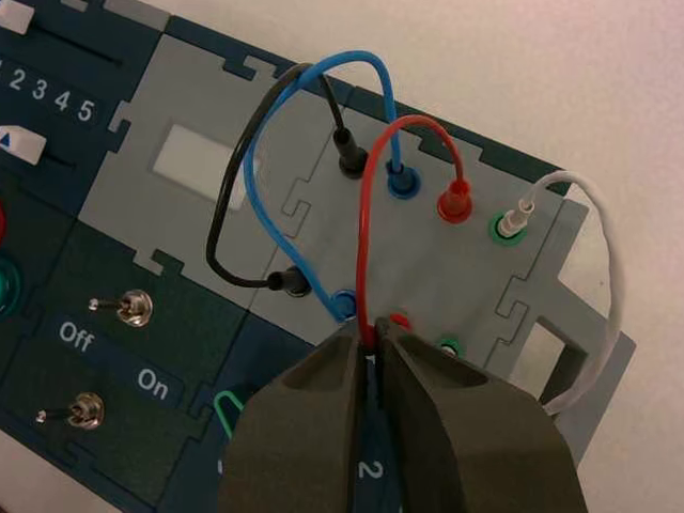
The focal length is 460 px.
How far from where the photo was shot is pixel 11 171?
8.96 inches

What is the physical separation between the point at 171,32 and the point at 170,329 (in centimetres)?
14.1

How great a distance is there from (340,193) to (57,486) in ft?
0.943

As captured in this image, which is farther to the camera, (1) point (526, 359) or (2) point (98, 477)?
(1) point (526, 359)

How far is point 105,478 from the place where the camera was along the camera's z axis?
0.208m

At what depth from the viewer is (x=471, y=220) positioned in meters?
0.186

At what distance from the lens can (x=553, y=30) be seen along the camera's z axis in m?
0.270

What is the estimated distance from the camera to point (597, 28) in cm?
26.5

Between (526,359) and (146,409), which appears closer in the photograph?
(146,409)

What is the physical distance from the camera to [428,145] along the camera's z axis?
19.1 cm

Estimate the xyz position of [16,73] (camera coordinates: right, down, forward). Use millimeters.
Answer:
(-166, -94, 231)

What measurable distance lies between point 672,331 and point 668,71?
0.484 ft

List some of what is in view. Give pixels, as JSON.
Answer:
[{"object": "red wire", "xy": [366, 231]}]

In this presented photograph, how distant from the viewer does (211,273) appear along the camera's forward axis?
0.205 meters

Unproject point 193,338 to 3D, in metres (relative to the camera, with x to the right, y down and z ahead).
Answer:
(-0.067, 0.037, 0.205)

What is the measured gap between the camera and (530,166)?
0.603 feet

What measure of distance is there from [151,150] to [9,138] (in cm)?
6.6

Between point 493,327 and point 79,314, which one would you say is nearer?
point 493,327
